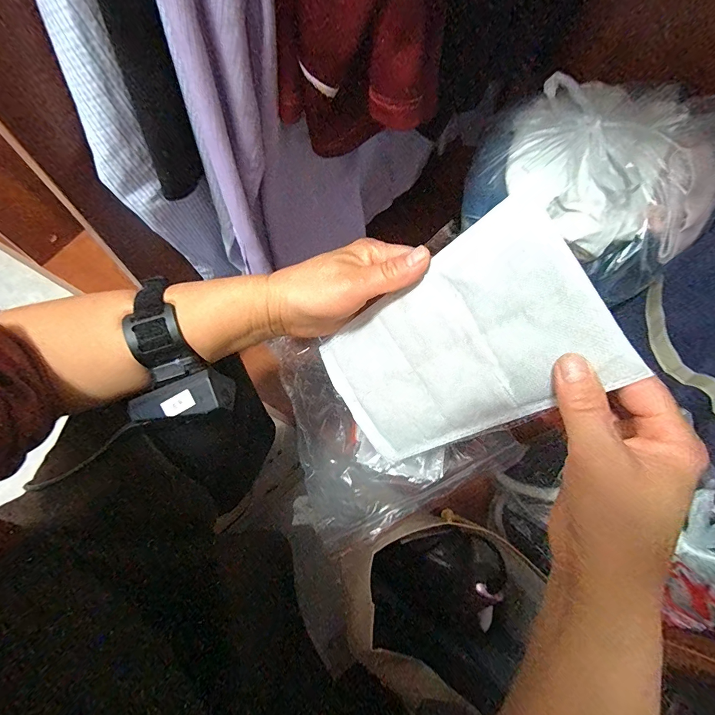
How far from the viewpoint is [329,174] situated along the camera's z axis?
41.8 centimetres

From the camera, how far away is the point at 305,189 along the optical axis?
0.403 meters

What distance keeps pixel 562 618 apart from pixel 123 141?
16.18 inches

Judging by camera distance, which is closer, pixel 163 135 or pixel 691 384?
pixel 163 135

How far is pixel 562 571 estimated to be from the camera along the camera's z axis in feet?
0.648

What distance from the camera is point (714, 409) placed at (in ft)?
1.468

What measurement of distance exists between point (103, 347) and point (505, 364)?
0.864 feet

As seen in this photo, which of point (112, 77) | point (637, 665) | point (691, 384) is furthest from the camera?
point (691, 384)

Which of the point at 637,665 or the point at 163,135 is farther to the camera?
the point at 163,135

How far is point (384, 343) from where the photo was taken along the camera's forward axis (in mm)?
276

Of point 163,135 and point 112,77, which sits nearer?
point 112,77

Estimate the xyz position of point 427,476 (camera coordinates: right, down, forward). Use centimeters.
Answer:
(9.9, 16.9, 53.7)

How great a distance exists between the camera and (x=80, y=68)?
0.773 ft

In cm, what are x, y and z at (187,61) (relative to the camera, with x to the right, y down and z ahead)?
(-11.3, -19.7, 25.0)

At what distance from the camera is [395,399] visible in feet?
0.932

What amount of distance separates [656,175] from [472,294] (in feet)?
1.279

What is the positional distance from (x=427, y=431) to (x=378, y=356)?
67mm

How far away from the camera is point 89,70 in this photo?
23.8cm

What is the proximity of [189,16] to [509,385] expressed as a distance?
0.295m

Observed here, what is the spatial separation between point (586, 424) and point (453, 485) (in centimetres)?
37.6

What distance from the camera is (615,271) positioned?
473mm

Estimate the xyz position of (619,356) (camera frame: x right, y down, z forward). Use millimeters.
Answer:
(132, 0, 189)

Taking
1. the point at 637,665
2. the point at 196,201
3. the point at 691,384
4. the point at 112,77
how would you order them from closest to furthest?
1. the point at 637,665
2. the point at 112,77
3. the point at 196,201
4. the point at 691,384
